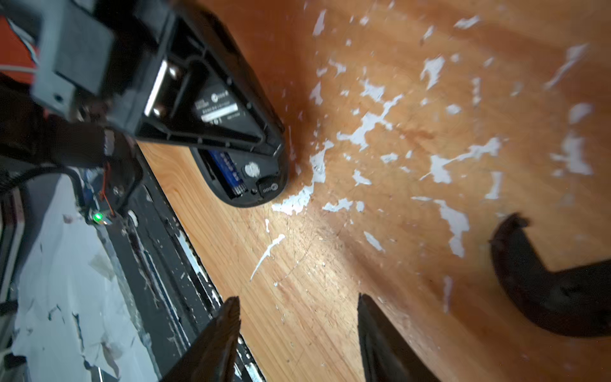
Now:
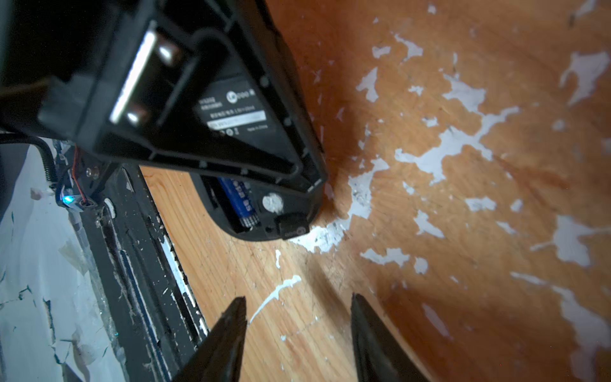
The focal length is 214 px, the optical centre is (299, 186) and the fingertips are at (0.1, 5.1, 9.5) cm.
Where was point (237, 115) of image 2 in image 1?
[219, 109]
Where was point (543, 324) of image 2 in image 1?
[432, 225]
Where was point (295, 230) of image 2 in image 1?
[270, 186]
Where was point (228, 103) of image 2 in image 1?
[212, 102]
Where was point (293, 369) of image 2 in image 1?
[284, 305]
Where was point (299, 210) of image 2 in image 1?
[271, 173]
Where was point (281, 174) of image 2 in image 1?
[252, 143]
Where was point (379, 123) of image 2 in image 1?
[325, 117]
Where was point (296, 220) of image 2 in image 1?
[271, 181]
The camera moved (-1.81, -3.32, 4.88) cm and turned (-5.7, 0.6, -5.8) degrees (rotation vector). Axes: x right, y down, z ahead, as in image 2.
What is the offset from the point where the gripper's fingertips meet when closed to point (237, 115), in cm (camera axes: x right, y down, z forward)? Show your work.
Match in image 1: (219, 109)
Lens distortion: small, but non-square pixels can throw off triangulation
Depth by eye ≈ 8.0 cm
Right of the camera = (x − centre x) × depth ÷ focal length = (237 − 299) × 8.0 ÷ 214 = -2.3 cm
Down from the camera = (y − centre y) × depth ÷ focal length = (115 − 186) × 8.0 ÷ 214 = -2.7 cm
Offset = (right, down, depth) − fingertips = (-2.3, -2.7, 8.0) − (0.1, 5.1, 9.5) = (-2.4, -7.8, -1.5) cm
Would closing now pinch that exact spot? no
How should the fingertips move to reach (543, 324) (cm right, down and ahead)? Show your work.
Match in image 1: (432, 225)
Lens distortion: small
Corrected for the turn = (432, 225) rotated by (5.7, -0.6, 5.8) degrees = (423, 216)
Parallax in x = 423 − 543 = -120 px
Pixels from centre = 423 − 299 = 124 px
Depth = (focal length × move right − pixels from centre × move ahead) ÷ parallax = (214 × (-1.81) − 124 × 4.88) ÷ (-120) = (-387.34 − 605.12) ÷ (-120) = -992.46 ÷ (-120) = 8.3 cm
Right of the camera ≈ 9.5 cm
Down from the camera ≈ 5.0 cm
Offset = (right, down, depth) − fingertips = (9.5, 5.0, 8.3) − (0.1, 5.1, 9.5) = (9.4, -0.1, -1.2) cm
Would closing now pinch that exact spot? no
